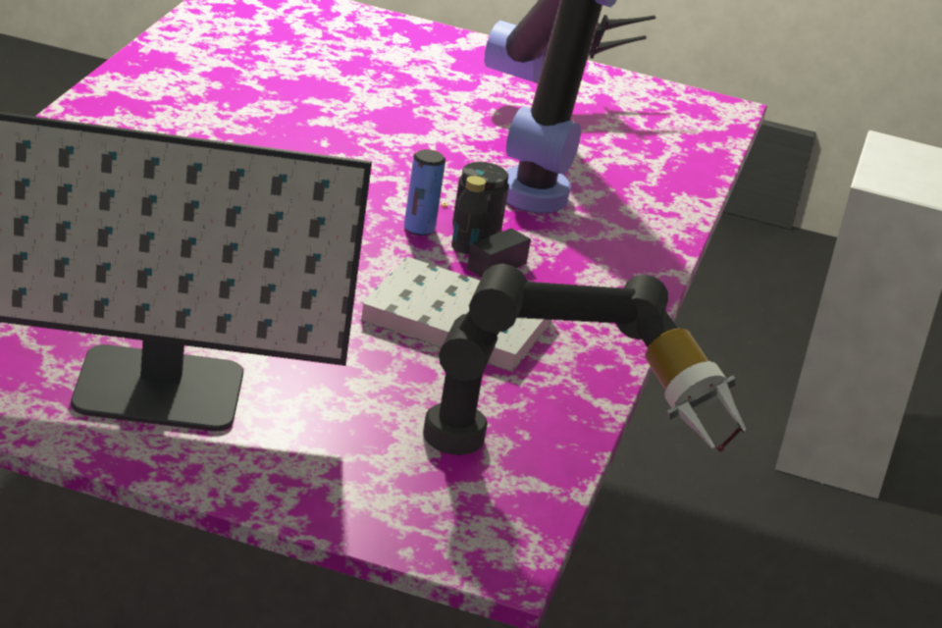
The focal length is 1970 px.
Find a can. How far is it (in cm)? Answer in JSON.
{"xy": [424, 191], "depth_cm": 315.0}
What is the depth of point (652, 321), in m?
2.692
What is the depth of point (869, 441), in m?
4.336
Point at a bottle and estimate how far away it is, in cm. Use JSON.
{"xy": [470, 215], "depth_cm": 312.8}
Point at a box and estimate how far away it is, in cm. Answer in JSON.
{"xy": [498, 251], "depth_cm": 308.8}
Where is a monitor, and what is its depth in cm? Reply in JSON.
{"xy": [176, 259], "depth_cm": 259.9}
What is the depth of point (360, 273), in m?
3.063
